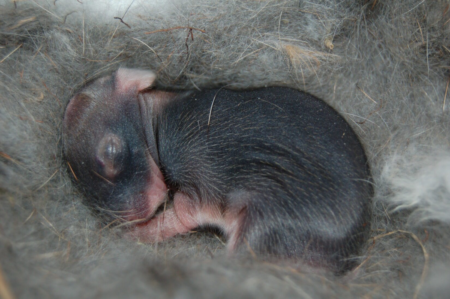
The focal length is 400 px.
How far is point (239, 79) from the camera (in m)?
0.11
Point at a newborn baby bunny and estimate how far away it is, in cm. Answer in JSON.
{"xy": [222, 167], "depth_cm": 9.7}
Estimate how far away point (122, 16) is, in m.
0.10
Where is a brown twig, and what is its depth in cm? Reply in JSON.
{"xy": [175, 28], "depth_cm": 10.2}
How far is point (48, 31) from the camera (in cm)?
10.3
